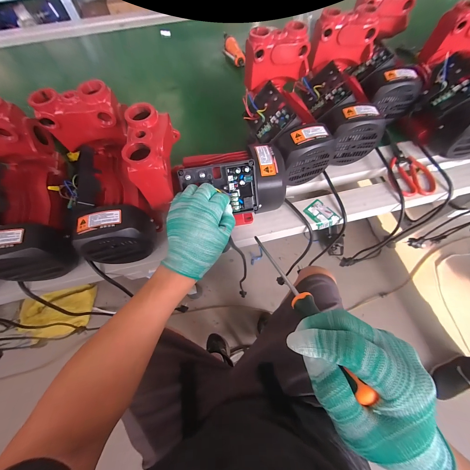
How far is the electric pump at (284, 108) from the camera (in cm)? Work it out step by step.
Edge pixels: (262, 25), (300, 185)
True size ≈ 33.4 cm
Size in the image = sqrt((300 - 262)^2 + (185 - 25)^2) = 164 px
Focal length ≈ 200 px
Depth = focal length * true size / size in the image = 200 * 33.4 / 164 = 40.7 cm
